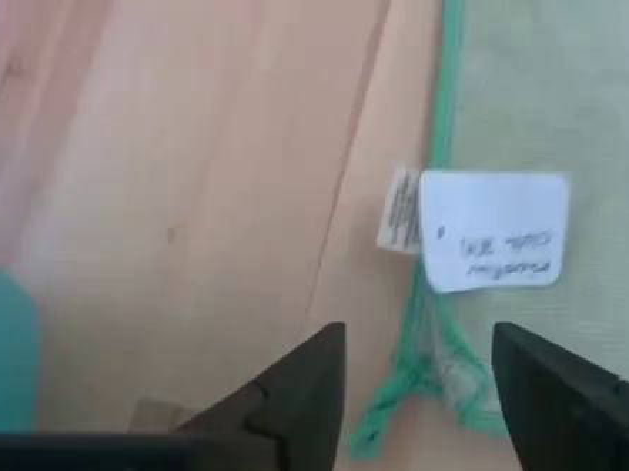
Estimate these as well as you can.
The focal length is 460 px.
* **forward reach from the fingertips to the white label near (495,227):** 5.2 centimetres
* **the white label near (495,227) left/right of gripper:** Right
